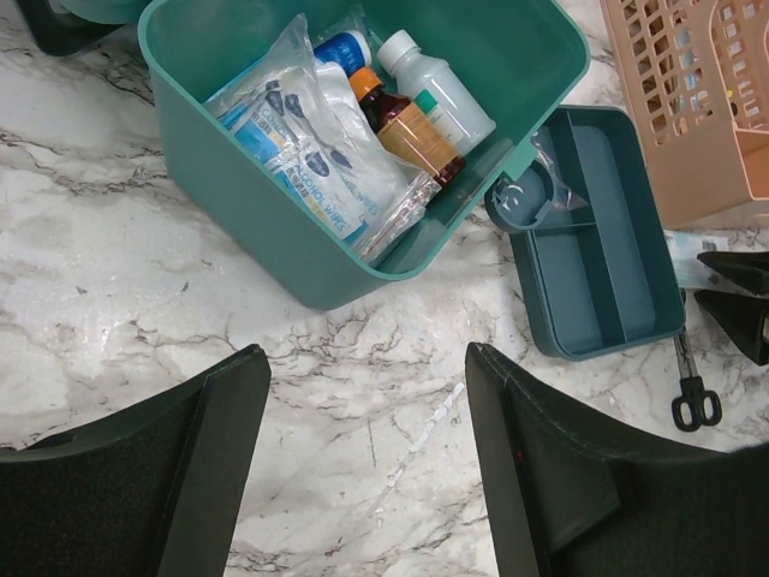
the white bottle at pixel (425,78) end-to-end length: 3.9 in
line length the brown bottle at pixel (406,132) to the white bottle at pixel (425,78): 1.9 in
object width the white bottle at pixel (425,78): 1.4 in
